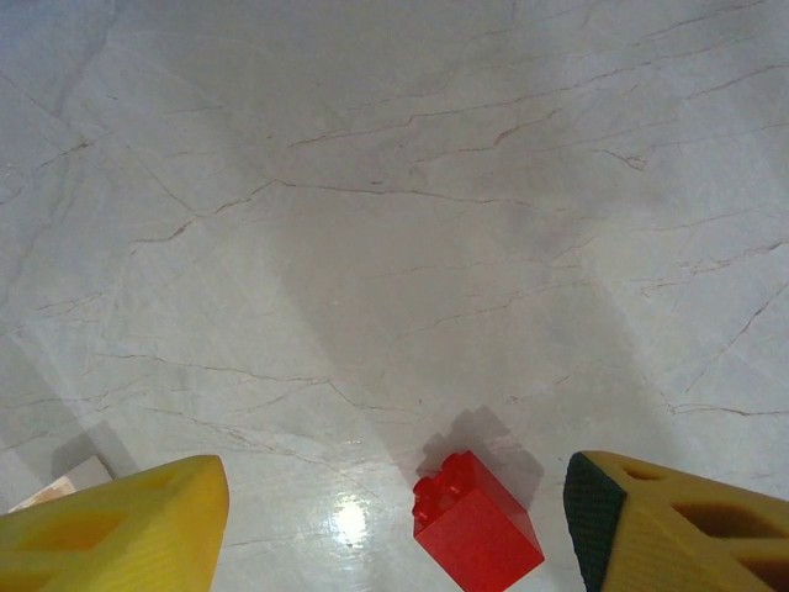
Q1. Along the gripper's axis, how far is the small red studded plastic brick at (x=476, y=533) ahead of the jaws in inches?
A1. Close to 2.1 in.

Q2. My fingers vs the small red studded plastic brick at (x=476, y=533): how far apart, left to right in inches?
A2. Around 1.2 in right.

Q3. how far is the small red studded plastic brick at (x=476, y=533) off the gripper line vertically in the hand cam
Give it in inches.
A3. Estimate: 3.3 in down.

